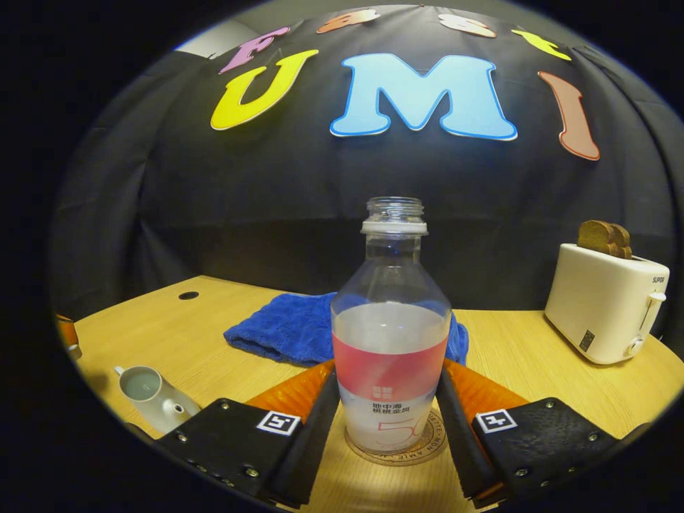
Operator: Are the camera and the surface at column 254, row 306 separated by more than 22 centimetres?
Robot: Yes.
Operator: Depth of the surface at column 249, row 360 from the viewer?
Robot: 25.9 centimetres.
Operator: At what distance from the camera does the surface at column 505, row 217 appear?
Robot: 32.8 centimetres.
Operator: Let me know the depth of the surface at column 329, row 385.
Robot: 9.8 centimetres.
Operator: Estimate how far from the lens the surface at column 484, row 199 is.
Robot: 33.5 centimetres.
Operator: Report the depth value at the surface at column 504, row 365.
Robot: 19.8 centimetres.
